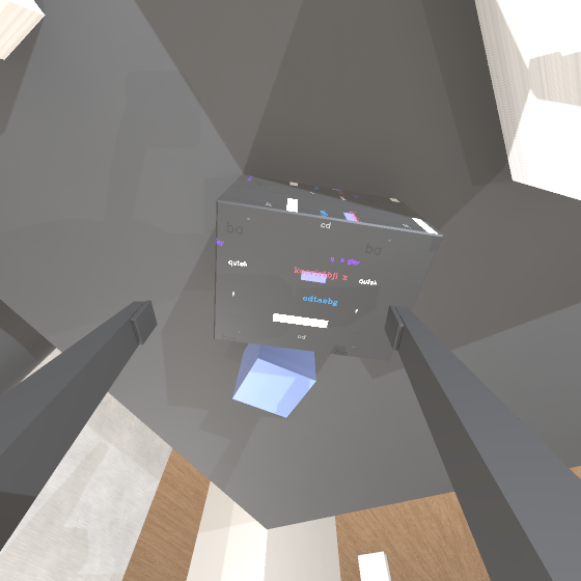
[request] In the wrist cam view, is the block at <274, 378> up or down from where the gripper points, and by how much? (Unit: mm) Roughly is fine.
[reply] down by 77
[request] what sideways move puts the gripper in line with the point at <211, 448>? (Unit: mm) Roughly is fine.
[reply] left by 81
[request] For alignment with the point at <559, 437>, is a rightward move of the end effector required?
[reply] Yes.
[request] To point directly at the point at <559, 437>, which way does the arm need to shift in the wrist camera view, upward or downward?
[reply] down
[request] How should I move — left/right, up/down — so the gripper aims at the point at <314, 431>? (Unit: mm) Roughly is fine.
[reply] right by 32 / down by 205
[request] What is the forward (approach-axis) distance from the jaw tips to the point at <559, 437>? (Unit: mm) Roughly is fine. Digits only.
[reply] 87
